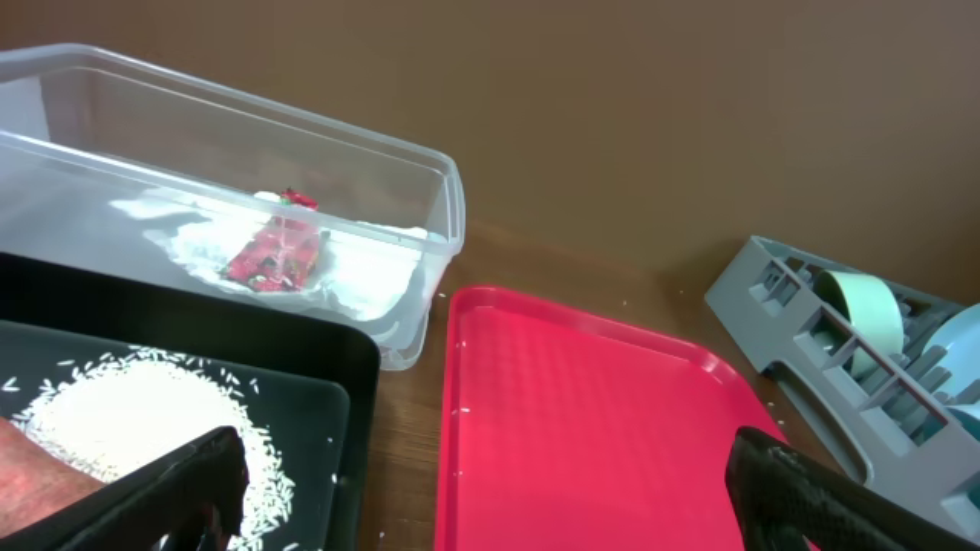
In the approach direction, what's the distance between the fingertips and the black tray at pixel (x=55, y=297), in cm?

17.2

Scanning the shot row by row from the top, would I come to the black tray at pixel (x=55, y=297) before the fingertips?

yes

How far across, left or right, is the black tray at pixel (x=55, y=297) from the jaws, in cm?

left by 24.5

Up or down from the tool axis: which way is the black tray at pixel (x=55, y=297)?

down

